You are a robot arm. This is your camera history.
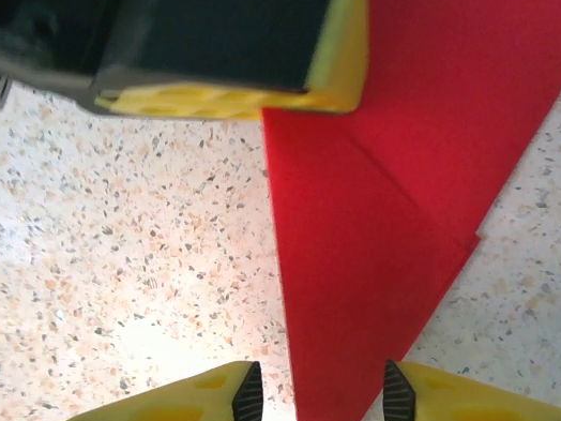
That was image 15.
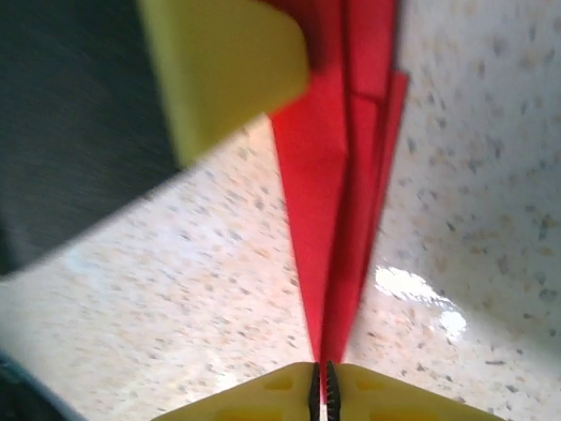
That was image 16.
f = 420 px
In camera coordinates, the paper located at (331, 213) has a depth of four inches.
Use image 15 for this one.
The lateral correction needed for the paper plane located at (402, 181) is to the right.
